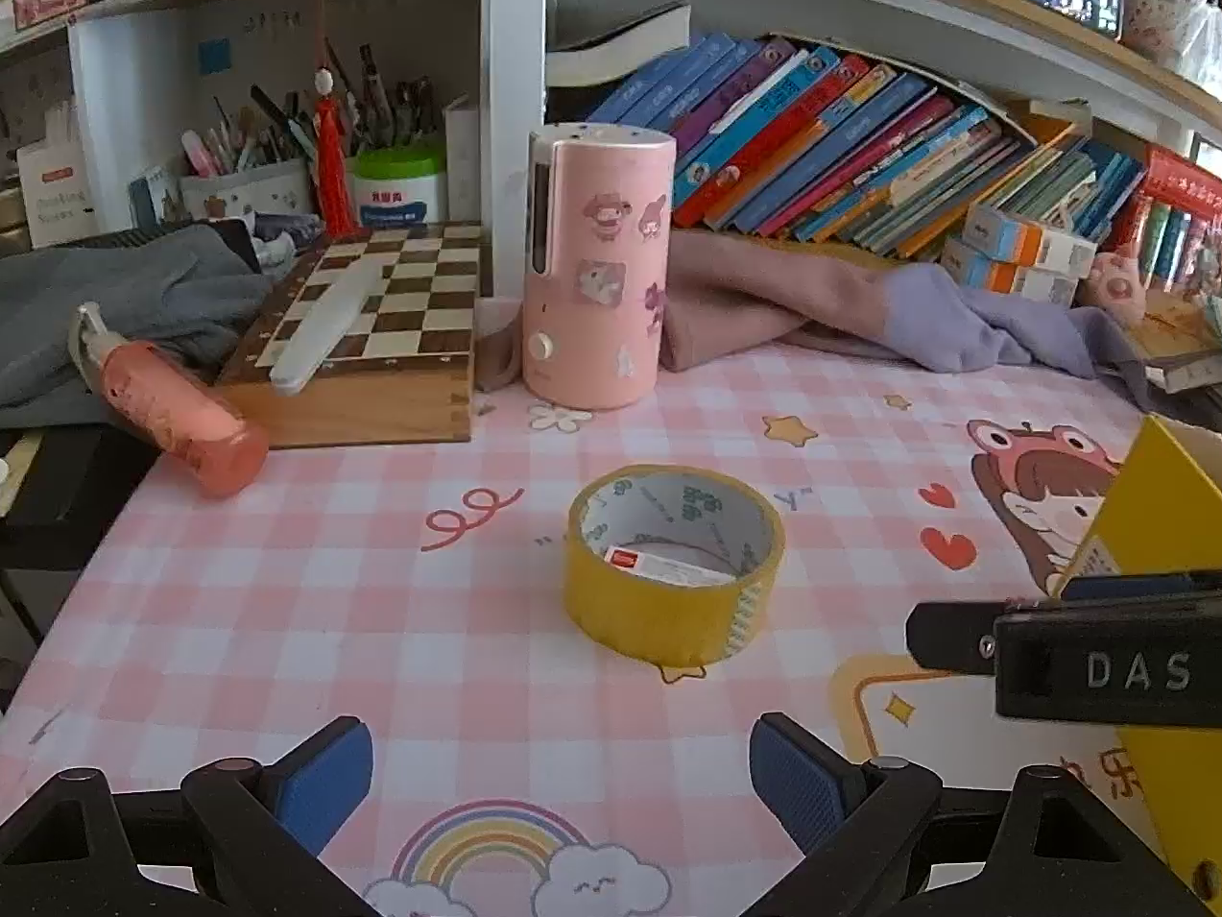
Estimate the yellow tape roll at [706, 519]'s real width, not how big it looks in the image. Roughly 0.081 metres.
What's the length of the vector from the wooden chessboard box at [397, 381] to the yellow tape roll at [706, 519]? Roughly 0.178 metres.
